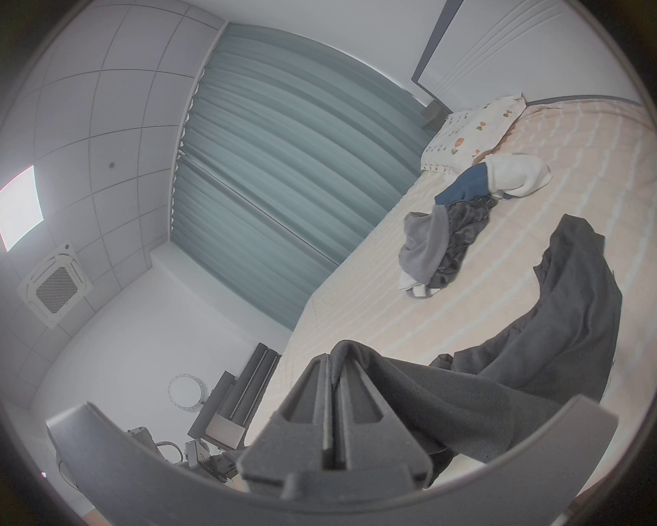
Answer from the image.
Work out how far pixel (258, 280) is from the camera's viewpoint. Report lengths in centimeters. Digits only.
247.0

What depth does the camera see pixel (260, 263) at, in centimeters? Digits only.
227.7

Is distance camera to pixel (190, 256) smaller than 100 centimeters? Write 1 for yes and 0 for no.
0

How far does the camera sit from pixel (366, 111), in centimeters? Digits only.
115.4

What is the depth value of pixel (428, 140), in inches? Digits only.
45.7

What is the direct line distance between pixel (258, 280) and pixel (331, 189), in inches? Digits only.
65.4

